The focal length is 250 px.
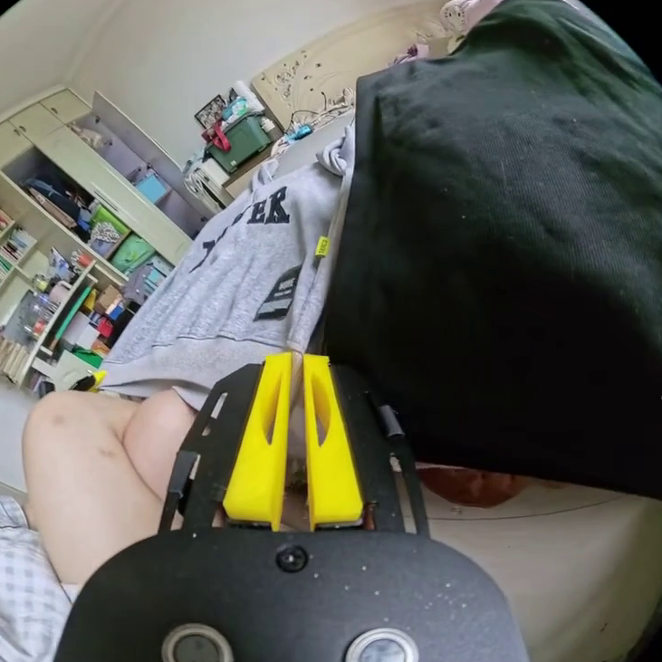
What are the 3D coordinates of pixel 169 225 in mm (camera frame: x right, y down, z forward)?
(-1500, -1058, 2037)

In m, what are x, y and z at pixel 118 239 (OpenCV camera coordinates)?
(-1.736, -0.835, 1.597)

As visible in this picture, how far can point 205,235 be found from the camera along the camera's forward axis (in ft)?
1.947

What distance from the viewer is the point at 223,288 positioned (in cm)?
34.3

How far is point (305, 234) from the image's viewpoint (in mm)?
317

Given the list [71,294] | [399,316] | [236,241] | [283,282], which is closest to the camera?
[399,316]

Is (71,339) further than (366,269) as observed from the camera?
Yes

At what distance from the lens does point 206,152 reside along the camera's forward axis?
63.42 inches

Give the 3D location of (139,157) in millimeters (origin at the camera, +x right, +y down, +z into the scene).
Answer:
(-1855, -1870, 1799)

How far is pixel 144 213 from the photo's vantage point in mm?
1798

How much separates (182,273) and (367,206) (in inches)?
19.99

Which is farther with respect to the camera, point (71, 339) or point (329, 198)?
point (71, 339)

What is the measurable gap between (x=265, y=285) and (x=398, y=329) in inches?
7.99

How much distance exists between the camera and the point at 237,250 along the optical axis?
0.417 metres

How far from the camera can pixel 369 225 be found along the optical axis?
6.40 inches

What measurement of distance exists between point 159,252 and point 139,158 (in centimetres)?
116.9

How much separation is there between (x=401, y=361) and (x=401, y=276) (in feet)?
0.147

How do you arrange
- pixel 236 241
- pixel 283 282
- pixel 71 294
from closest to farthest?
pixel 283 282
pixel 236 241
pixel 71 294

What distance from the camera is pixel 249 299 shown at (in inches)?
11.29

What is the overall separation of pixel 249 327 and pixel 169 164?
265.4 centimetres

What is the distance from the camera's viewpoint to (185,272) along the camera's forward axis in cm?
51.9

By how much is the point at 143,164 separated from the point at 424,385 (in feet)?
10.405

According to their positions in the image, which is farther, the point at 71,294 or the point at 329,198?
the point at 71,294
